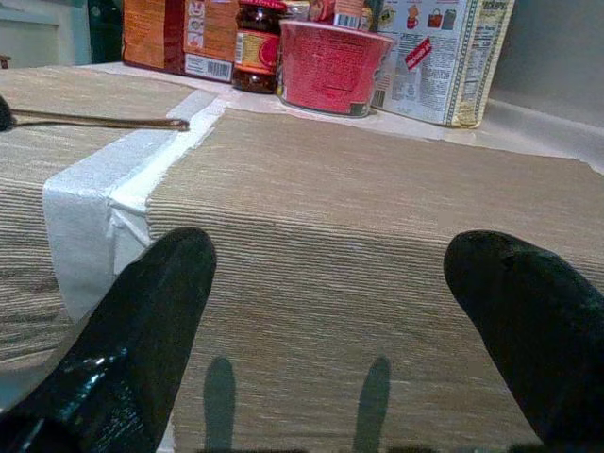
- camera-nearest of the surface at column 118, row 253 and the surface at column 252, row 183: The surface at column 118, row 253.
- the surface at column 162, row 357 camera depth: 0.068 m.
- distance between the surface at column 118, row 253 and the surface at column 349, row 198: 0.100 m.
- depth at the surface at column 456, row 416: 0.196 m.
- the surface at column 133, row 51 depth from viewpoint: 0.518 m.
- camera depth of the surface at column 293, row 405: 0.195 m.
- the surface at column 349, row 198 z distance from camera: 0.176 m.
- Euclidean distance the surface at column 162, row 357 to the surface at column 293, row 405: 0.147 m.
